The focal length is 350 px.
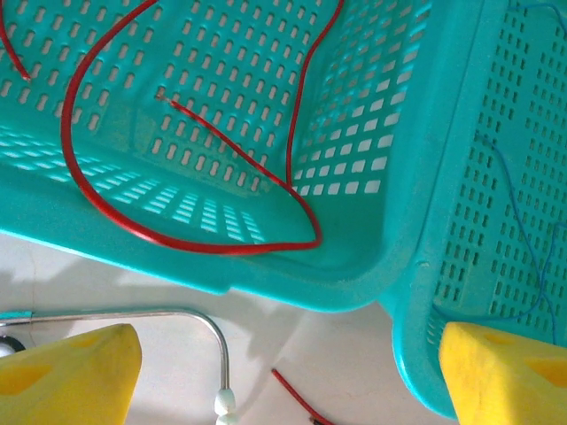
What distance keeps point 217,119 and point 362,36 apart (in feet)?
0.325

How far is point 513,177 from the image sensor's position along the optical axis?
275mm

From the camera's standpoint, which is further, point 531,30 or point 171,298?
point 531,30

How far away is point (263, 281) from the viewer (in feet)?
0.372

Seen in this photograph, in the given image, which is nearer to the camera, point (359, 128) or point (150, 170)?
point (359, 128)

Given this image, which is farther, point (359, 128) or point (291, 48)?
point (291, 48)

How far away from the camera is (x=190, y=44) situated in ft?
0.697

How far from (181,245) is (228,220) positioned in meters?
0.056

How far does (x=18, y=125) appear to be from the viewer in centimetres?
18.1

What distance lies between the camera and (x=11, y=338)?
17.4cm

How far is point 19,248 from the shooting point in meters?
0.185

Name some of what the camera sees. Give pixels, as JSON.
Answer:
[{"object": "red cable", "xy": [222, 251]}]

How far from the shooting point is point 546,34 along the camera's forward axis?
291 mm

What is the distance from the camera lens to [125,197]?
0.120 metres

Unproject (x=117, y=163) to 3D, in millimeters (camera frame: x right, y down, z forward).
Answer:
(-93, -27, 192)

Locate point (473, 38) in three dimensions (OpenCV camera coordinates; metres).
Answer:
(0.079, -0.072, 0.143)

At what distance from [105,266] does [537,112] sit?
34.5cm

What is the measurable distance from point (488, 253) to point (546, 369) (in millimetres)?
220
